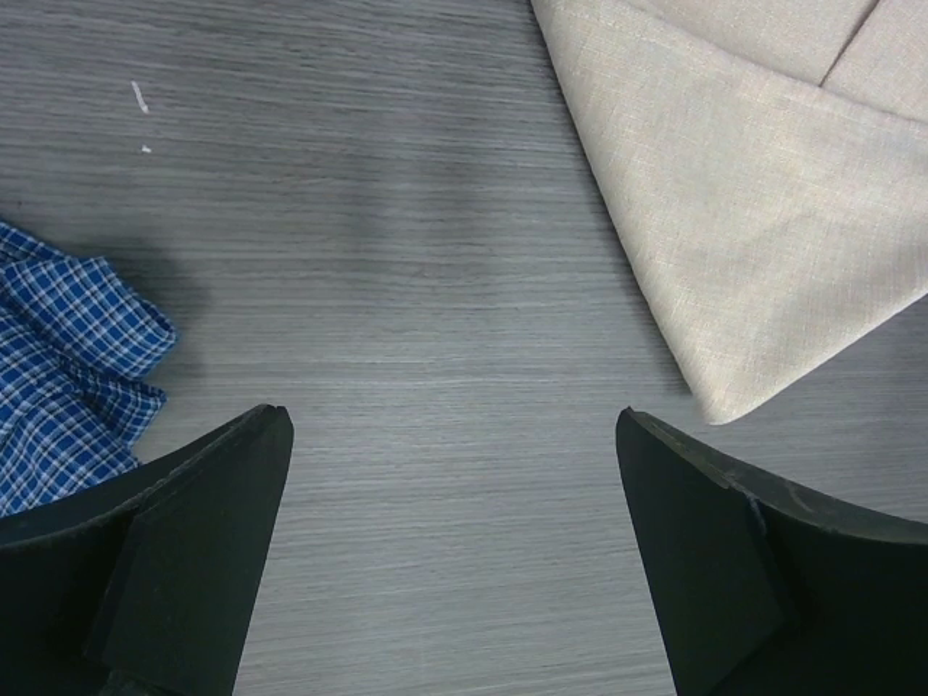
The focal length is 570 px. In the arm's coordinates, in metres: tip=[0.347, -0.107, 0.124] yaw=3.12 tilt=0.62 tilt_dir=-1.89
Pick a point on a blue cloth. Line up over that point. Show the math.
Blue cloth: pixel (81, 337)
Where the gripper would land: (403, 324)
Offset right in the image: about -0.116 m
Offset up in the image: about 0.008 m (as if seen from straight overhead; perspective puts the point's pixel below the landing spot)
Image right, in the arm's axes = (cos(yaw), sin(yaw)) = (cos(3.12), sin(3.12)) = (-1.000, 0.022)
Image up, in the arm's axes = (-sin(yaw), cos(yaw)) = (-0.022, -1.000)
Move = offset right * image right + offset up * image up = -0.116 * (-1.000, 0.022) + 0.008 * (-0.022, -1.000) = (0.116, -0.011) m
New position = tip + move = (0.347, -0.107) + (0.116, -0.011) = (0.463, -0.118) m
Length of the move = sqrt(0.116^2 + (-0.011)^2) = 0.117 m
Lined up before moving (within 0.02 m)? 0.117 >= 0.02, so no
